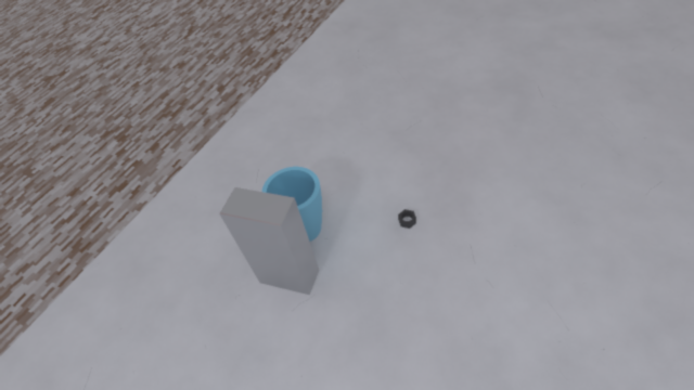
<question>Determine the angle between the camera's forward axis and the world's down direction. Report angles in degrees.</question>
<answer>~40 deg</answer>
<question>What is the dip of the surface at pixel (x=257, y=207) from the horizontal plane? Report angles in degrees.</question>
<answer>~0 deg</answer>
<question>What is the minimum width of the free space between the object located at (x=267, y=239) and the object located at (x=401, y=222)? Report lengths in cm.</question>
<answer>~8.9 centimetres</answer>
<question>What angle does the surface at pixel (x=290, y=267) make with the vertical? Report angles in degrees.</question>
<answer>~0 deg</answer>
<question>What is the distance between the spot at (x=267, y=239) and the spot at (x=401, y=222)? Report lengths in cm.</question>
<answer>~14.3 centimetres</answer>
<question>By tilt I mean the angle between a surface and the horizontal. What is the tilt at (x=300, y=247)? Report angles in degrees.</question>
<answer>~90 deg</answer>
